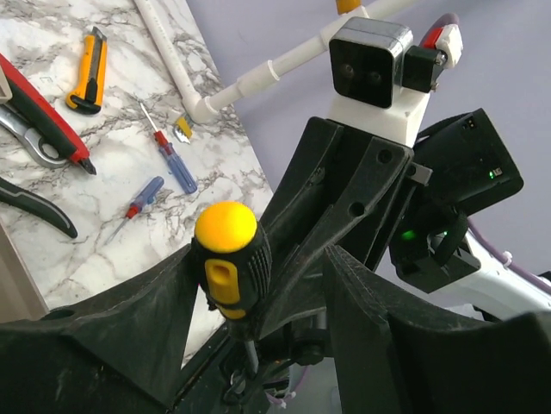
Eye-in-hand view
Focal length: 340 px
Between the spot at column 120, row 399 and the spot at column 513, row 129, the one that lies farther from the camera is the spot at column 513, row 129.
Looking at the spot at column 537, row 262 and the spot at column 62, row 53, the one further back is the spot at column 537, row 262.
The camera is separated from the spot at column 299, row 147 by twenty-one centimetres.
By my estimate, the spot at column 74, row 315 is eight centimetres from the camera.
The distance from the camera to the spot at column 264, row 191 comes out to seventy-four centimetres.
